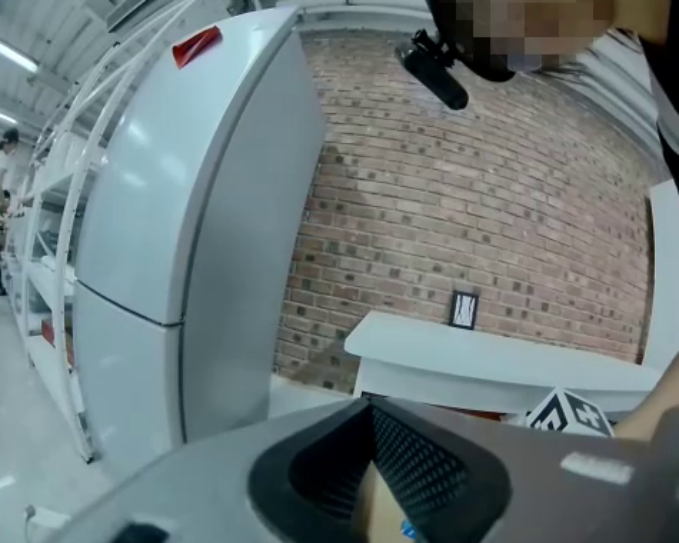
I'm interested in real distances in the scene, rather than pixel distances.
dist the spot at pixel (469, 160) to the spot at pixel (450, 245)? No need to be exact.
About 43cm
Measure how far the tall white fridge located at (189, 220) and the spot at pixel (450, 139) are from each other. No need to be exact.
About 108cm
delta depth the spot at pixel (450, 139) vs the tall white fridge located at (189, 220)? No need to be exact.
About 51cm
